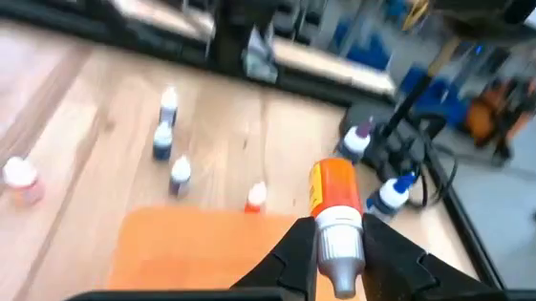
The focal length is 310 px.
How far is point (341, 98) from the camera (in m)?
0.55
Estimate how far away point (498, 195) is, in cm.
234.2
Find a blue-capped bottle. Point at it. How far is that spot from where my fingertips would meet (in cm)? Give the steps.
Where the fingertips would meet: pixel (336, 226), depth ≈ 10.9 cm
Blue-capped bottle: pixel (387, 200), depth ≈ 31.6 cm
Forward = object depth - fingertip depth = 31.6 - 10.9 = 20.7 cm
Right of the fingertips ≈ 7.2 cm
Down from the fingertips ≈ 0.8 cm
Straight-line distance = √(forward² + right² + down²) = √(20.7² + 7.2² + 0.8²) = 21.9 cm
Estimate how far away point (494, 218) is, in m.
2.12
